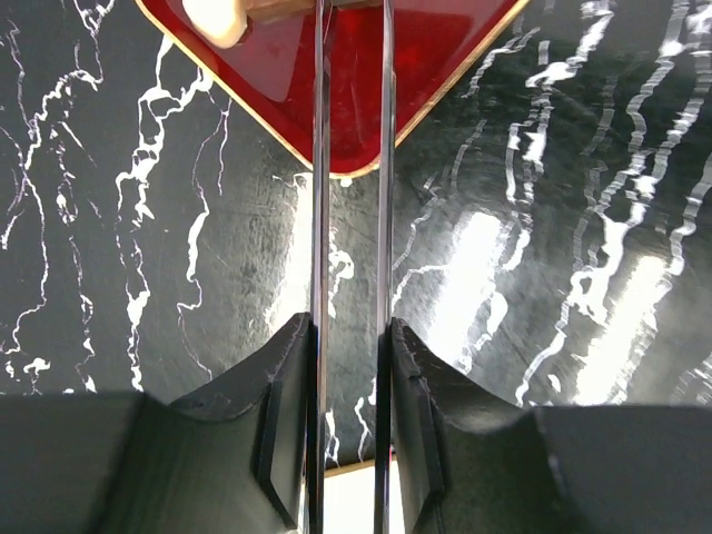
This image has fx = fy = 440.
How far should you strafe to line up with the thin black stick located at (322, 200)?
The sideways correction needed to align the end effector with the thin black stick located at (322, 200) is 1.0cm left.
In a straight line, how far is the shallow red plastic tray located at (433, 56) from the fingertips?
The straight-line distance between the gripper tips and the shallow red plastic tray located at (433, 56) is 16.2cm.
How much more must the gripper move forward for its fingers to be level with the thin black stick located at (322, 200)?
Only counting the approach direction, the thin black stick located at (322, 200) is forward of the fingertip plane by 3.0cm.
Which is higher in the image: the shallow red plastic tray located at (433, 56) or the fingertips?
The shallow red plastic tray located at (433, 56) is higher in the image.
